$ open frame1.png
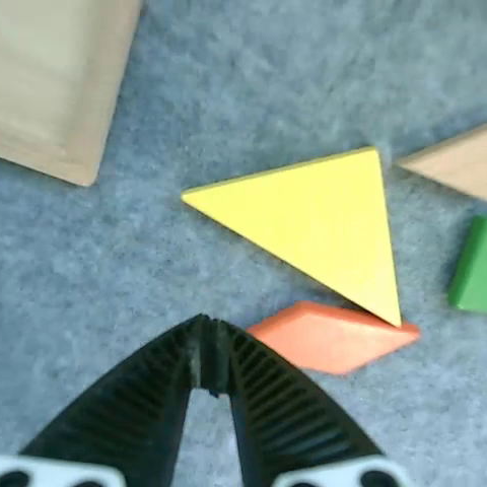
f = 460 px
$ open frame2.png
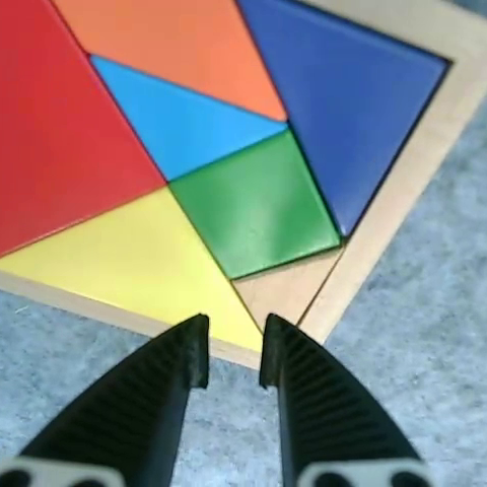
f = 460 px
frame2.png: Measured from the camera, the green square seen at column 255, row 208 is 12.3 centimeters away.
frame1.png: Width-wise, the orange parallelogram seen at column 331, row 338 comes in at 2.7 centimeters.
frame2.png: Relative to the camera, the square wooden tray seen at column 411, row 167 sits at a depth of 11.3 centimeters.
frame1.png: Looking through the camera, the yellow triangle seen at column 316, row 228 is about 16.0 centimeters away.
